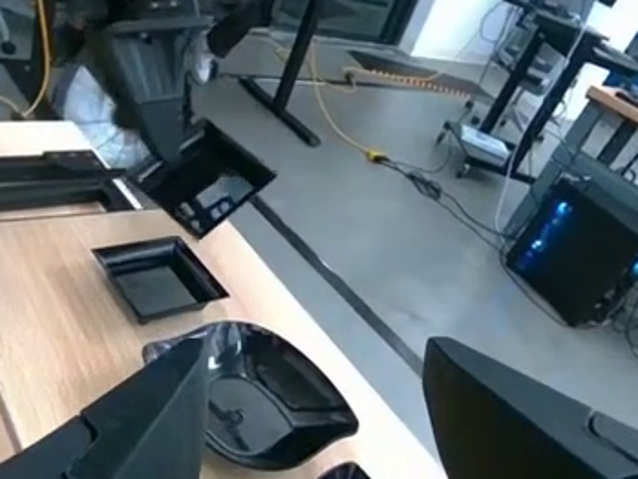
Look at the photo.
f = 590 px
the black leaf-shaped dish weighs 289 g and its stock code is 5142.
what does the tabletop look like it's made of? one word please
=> wood
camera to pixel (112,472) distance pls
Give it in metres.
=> roughly 0.06 meters
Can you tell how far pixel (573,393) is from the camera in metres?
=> roughly 2.25 meters
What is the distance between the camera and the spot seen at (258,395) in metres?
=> roughly 0.30 meters
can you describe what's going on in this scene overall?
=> a gripper is reaching over a light tabletop that has several shiny black dishes and trays on it. behind it is a grey floor with cables running across it, some desk or stand legs, and a black box with blue lights. it looks like a lab or workshop.
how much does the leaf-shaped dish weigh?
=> 289 g
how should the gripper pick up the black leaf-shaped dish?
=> gently pinch it by the rim
